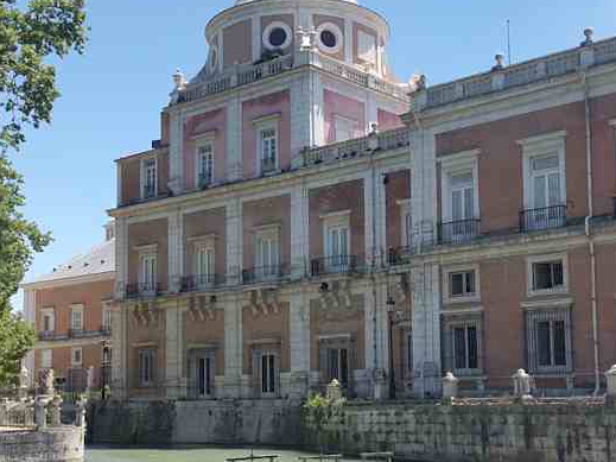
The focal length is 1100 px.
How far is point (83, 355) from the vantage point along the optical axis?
6080 cm

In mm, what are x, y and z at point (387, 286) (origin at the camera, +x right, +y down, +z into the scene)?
(2859, 2005, 39392)

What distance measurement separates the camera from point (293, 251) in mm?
43003

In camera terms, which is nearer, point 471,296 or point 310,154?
point 471,296

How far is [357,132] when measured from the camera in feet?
151

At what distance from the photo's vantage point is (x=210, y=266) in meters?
46.6

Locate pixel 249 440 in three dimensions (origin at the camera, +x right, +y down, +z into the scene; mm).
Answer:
(-2128, 7646, 40113)

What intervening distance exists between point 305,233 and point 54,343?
83.3ft

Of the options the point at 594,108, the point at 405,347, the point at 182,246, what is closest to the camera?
the point at 594,108

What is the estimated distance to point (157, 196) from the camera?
49436 mm

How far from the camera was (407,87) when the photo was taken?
48.7 meters

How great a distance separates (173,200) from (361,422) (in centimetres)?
1827

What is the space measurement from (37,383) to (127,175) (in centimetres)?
1429

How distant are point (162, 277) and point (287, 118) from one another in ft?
31.3

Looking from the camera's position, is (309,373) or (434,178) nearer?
(434,178)

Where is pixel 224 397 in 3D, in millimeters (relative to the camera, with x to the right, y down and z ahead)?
(-3331, 6665, 43979)

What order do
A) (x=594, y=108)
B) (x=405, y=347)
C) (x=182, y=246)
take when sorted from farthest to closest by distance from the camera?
1. (x=182, y=246)
2. (x=405, y=347)
3. (x=594, y=108)

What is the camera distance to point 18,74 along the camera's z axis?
33.0 metres

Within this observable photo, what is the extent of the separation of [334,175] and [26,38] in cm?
1364

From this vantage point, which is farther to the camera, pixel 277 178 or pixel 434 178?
pixel 277 178

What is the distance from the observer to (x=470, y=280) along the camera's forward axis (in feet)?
109

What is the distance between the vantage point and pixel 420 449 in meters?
30.3

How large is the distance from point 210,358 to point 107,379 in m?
13.7
